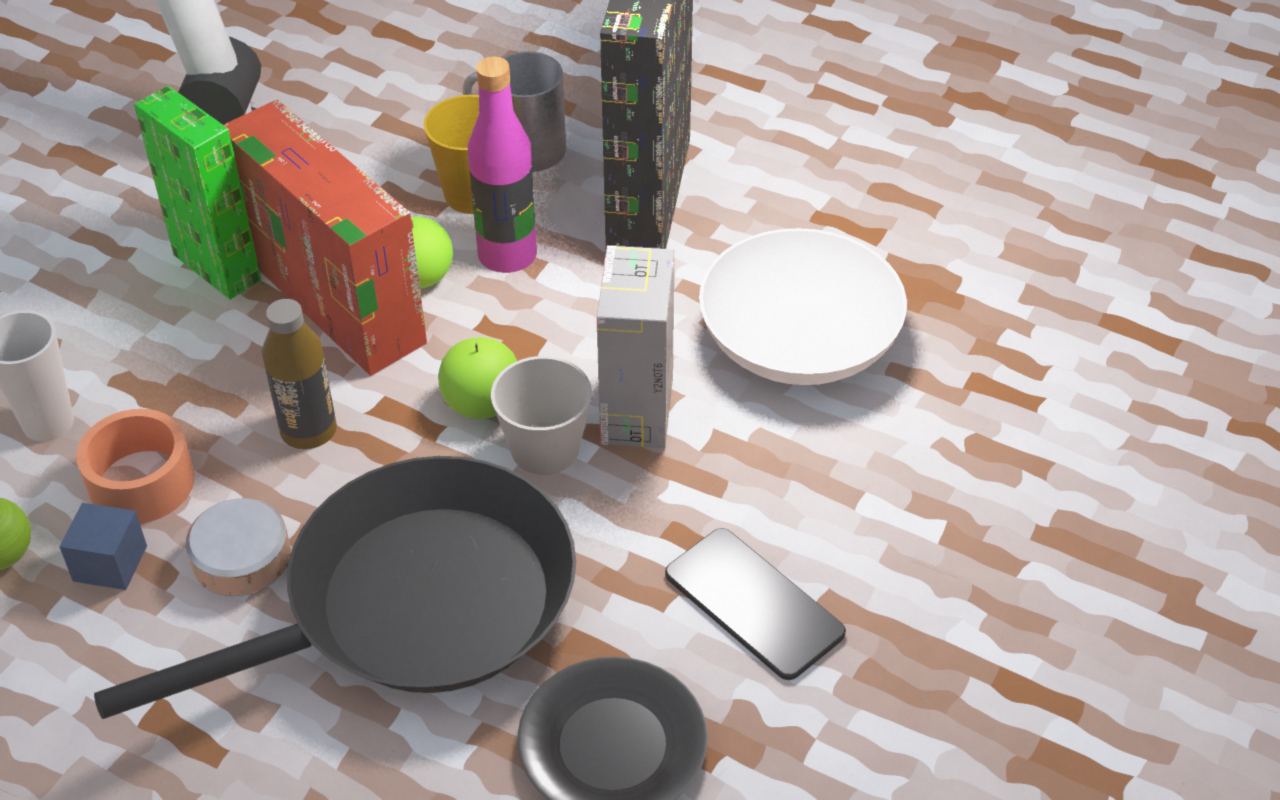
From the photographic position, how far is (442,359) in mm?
1671

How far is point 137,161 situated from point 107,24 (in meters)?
0.255

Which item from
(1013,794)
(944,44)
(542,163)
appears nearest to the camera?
(1013,794)

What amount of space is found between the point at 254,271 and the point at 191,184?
0.417ft

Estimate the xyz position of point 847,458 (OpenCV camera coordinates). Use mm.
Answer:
(188, 53, 1655)

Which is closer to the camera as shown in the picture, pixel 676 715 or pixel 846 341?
pixel 676 715

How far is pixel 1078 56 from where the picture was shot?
2054 mm

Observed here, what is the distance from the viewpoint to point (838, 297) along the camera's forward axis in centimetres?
178.0

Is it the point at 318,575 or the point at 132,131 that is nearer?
the point at 318,575

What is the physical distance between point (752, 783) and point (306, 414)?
0.521 m

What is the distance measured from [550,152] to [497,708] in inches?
26.40

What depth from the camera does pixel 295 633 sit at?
147.4 centimetres

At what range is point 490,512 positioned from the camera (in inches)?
63.17

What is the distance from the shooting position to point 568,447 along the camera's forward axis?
1.619 m

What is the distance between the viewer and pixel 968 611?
154.1 centimetres

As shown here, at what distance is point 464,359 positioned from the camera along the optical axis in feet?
5.403

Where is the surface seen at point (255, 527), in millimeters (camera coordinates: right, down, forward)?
(-328, 109, 1560)
